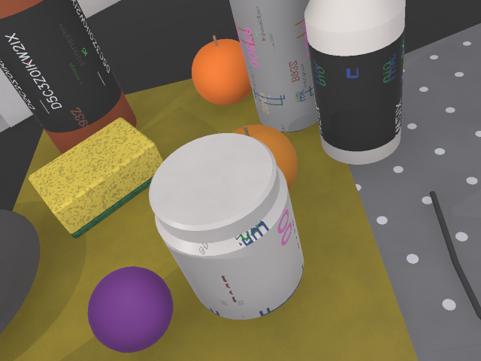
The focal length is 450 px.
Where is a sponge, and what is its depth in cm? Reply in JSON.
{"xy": [98, 176], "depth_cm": 37.4}
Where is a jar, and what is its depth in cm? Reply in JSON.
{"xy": [229, 224], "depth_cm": 22.6}
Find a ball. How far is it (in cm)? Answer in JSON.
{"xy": [130, 309], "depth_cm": 26.4}
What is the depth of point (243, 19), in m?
0.338
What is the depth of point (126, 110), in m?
0.460
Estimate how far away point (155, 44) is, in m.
2.151
